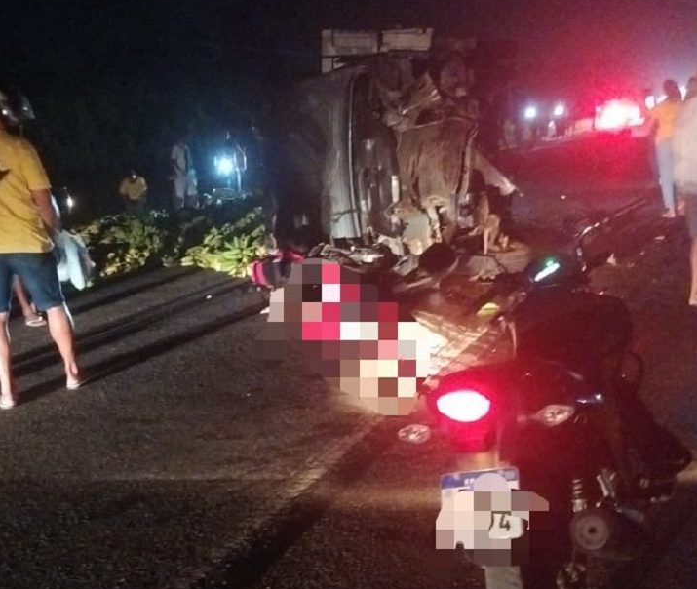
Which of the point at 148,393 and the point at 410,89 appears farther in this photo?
the point at 410,89

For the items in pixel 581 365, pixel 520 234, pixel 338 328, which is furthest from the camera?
pixel 520 234

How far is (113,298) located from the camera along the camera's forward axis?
9574 mm

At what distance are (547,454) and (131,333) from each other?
5.50 metres

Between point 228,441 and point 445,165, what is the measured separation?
4.81 metres

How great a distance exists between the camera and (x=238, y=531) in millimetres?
4032

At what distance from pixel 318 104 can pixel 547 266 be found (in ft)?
18.1

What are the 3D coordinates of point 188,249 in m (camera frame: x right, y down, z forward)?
(-2.20, -0.62, 11.98)

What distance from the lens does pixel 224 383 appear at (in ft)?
20.6

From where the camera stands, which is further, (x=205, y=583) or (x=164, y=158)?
(x=164, y=158)

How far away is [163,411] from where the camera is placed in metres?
5.77

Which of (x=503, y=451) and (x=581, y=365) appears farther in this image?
(x=581, y=365)

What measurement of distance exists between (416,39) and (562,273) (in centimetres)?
697

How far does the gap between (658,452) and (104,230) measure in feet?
31.1

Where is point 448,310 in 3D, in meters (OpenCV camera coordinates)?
(0.73, 0.12, 6.38)

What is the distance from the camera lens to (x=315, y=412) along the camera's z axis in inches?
220

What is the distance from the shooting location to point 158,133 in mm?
18319

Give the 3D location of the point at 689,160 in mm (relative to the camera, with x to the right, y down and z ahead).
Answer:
(2702, -1062, 6933)

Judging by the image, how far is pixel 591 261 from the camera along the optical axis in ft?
13.2

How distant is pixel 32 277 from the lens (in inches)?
223

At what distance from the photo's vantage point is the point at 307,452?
194 inches

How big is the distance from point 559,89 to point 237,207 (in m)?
27.4

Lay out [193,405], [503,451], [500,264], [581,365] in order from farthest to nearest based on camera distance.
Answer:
[500,264] > [193,405] > [581,365] > [503,451]
